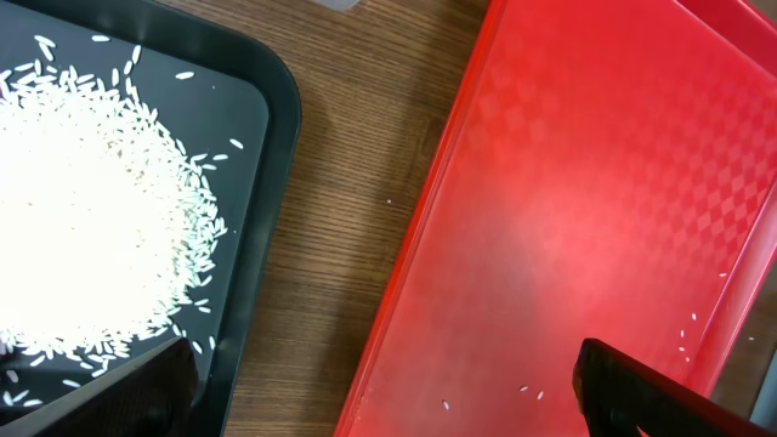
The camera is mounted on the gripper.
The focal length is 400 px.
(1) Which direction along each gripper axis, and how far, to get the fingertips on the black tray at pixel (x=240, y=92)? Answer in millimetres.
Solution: left 65 mm / up 46 mm / forward 109 mm
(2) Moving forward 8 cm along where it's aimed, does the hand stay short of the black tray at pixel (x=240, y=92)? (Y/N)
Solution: Y
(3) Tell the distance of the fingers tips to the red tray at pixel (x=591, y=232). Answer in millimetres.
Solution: 209 mm
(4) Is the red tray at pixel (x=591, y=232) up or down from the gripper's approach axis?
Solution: down
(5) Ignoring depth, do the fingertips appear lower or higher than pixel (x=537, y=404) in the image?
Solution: higher
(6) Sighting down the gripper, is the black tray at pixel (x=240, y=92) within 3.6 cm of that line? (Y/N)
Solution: N
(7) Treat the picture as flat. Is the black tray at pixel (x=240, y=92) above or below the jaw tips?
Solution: above
